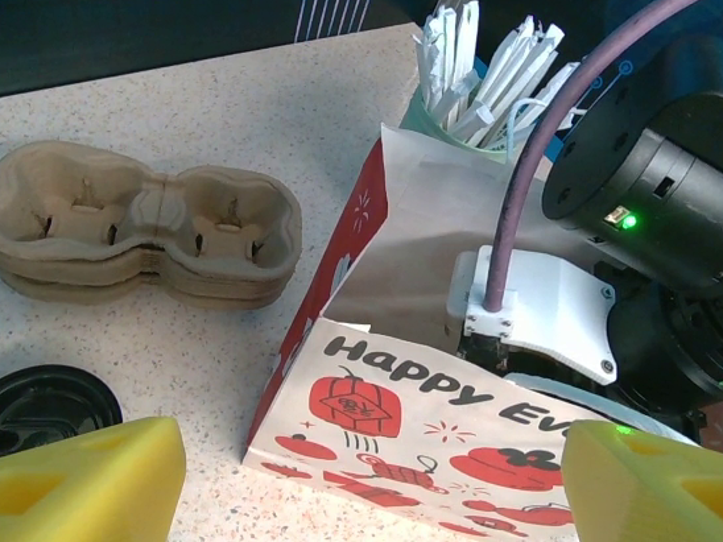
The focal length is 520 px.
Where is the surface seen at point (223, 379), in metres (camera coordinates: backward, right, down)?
(-0.418, -0.111, 0.087)

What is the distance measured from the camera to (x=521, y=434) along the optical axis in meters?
0.218

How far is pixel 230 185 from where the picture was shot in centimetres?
41.1

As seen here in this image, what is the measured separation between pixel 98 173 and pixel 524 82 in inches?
14.17

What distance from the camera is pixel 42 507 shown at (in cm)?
6.2

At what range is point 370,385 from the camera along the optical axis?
21.5cm

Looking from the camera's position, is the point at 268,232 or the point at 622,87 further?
the point at 268,232

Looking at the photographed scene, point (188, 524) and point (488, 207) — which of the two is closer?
point (488, 207)

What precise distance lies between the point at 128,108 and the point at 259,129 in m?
0.136

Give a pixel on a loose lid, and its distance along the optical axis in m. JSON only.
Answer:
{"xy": [29, 414], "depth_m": 0.327}

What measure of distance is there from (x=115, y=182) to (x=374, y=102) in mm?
373

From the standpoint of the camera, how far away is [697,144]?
0.144 metres

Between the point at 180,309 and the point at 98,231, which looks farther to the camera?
the point at 180,309

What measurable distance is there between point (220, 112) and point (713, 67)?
514 mm

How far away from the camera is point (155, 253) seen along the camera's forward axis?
363 mm

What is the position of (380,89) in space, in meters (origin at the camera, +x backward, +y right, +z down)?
(-0.682, 0.026, -0.244)

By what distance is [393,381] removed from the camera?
0.208m

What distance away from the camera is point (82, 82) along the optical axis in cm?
53.4
